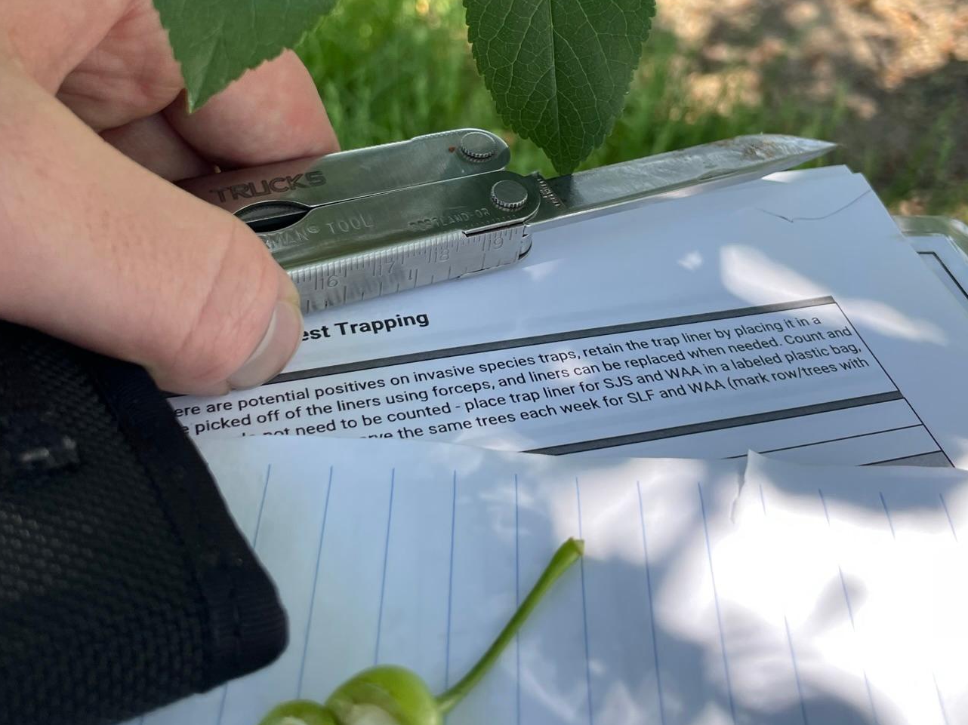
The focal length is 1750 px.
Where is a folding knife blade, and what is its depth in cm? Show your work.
Location: (673, 172)
Endpoints: (531, 219), (830, 142)
Size in the image = sqrt((830 - 531)**2 + (219 - 142)**2) = 309 px
Real size ~ 6.3 cm
Distance from the camera = focal length * real size / size in the image = 1750 * 6.3 / 309 = 35.7 cm
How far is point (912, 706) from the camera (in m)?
0.26
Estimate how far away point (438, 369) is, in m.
0.31
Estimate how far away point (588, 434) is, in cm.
30.1
